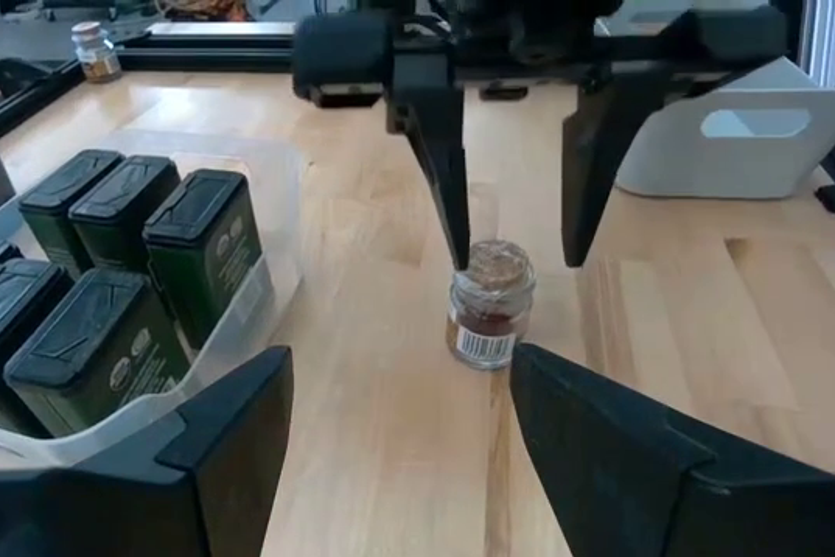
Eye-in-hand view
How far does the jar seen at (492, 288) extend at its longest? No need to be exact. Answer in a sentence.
Along its longest axis, the jar seen at (492, 288) measures 7 cm.
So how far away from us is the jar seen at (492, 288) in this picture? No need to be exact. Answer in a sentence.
From the viewpoint of this photo, the jar seen at (492, 288) is 23 cm away.
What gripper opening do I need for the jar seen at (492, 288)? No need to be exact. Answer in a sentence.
To fit around the jar seen at (492, 288), the fingers should spread 4 cm.
